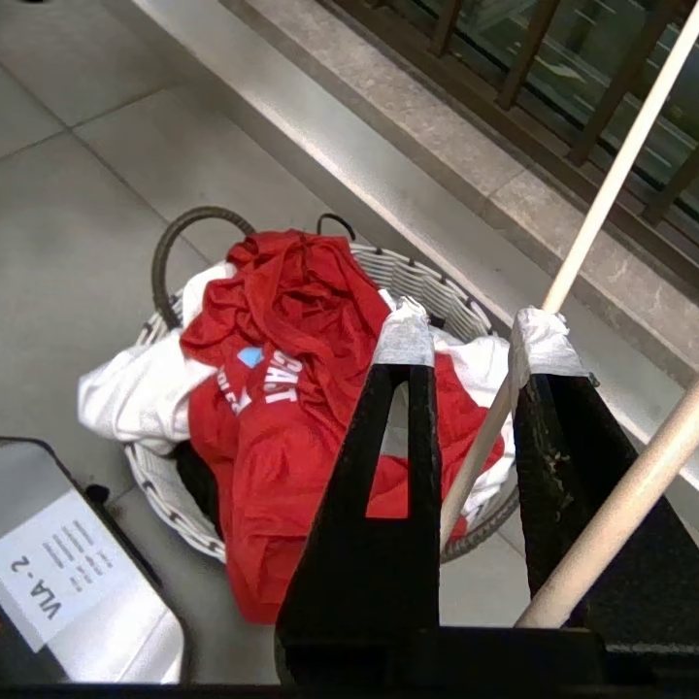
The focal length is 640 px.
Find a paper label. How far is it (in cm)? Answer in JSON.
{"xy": [54, 564], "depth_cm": 55.8}
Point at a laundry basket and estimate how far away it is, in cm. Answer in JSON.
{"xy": [400, 275], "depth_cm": 70.8}
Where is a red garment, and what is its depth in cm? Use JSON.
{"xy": [283, 328], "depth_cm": 55.3}
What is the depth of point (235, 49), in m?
1.06
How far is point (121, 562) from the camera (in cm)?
56.9
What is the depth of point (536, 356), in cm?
10.1
